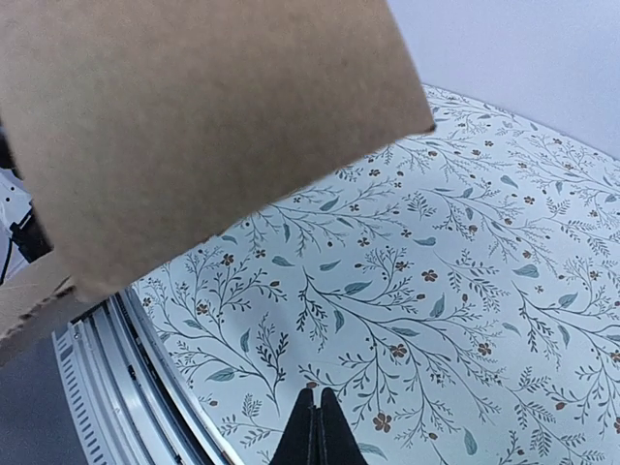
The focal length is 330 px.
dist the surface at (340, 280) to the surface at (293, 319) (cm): 7.0
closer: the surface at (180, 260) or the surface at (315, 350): surface at (315, 350)
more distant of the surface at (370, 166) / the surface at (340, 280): surface at (370, 166)
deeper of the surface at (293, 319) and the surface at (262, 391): surface at (293, 319)
